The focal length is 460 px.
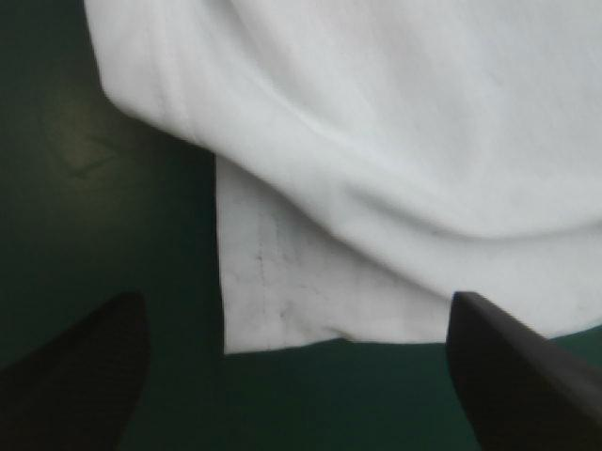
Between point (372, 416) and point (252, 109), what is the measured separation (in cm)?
13.0

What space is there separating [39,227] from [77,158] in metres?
0.028

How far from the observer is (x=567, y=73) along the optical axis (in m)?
0.153

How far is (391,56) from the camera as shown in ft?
0.491

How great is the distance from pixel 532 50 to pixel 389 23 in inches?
1.87

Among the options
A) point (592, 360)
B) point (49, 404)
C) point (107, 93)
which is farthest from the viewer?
point (592, 360)

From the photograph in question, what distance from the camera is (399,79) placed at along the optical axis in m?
0.152

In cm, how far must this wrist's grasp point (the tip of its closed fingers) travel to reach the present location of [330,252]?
5.0

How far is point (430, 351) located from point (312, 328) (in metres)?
0.047

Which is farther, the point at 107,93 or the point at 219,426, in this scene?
the point at 219,426

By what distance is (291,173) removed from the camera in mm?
151

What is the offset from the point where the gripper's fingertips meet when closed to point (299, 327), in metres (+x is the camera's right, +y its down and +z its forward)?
(-0.001, 0.015, 0.054)

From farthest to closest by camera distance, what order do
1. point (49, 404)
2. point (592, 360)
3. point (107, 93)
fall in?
point (592, 360)
point (107, 93)
point (49, 404)

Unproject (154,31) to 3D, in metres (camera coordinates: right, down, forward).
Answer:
(-0.042, -0.051, 0.138)

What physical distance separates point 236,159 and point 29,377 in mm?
86

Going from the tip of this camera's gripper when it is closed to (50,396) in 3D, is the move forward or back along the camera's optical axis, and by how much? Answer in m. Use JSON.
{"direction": "back", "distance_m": 0.044}

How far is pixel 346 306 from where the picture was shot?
0.173m

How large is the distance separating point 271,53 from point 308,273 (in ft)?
0.254

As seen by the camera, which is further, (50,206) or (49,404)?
(50,206)

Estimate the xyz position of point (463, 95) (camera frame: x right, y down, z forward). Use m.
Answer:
(0.055, -0.035, 0.154)

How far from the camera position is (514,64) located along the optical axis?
0.500ft

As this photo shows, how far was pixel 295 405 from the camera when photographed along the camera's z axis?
0.184 m

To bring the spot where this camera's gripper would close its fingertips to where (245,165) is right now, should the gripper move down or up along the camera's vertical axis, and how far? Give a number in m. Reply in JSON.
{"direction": "up", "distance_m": 0.043}

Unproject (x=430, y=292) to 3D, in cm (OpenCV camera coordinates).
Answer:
(4.9, 3.3, 17.3)

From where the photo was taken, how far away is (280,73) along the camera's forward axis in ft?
0.487

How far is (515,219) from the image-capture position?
16.7cm
